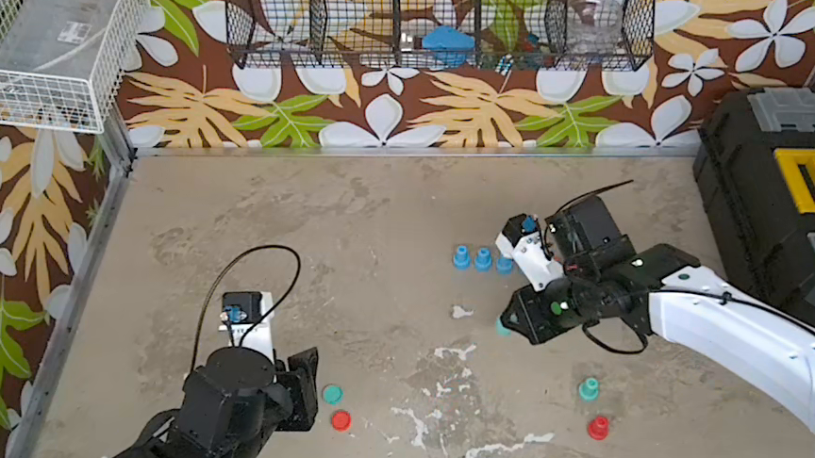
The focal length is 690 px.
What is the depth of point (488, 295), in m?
1.057
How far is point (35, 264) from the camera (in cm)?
100.2
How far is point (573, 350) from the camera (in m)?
0.987
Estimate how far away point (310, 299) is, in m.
1.045
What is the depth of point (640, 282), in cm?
63.5
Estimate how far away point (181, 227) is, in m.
1.129
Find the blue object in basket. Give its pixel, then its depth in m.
(449, 43), 0.965 m
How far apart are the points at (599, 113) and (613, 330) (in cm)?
41.1
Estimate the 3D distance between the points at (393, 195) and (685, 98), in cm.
53.1
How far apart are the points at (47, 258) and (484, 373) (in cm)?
67.0
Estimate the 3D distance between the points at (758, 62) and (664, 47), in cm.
16.4
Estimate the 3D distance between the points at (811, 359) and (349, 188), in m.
0.804
